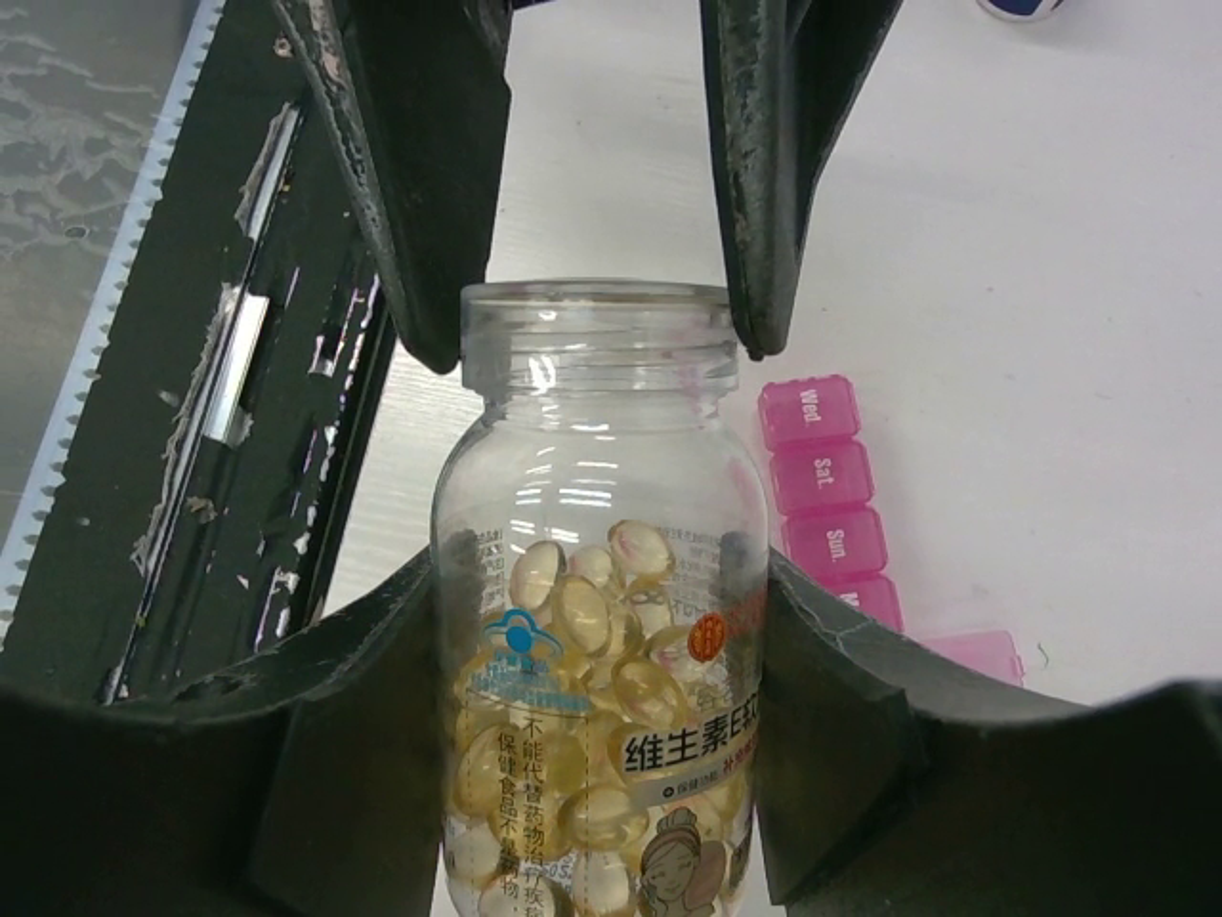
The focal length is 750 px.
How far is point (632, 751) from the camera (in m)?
0.094
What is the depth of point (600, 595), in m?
0.091
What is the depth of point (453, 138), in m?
0.118
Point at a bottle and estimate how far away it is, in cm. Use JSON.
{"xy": [600, 507], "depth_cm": 9.1}
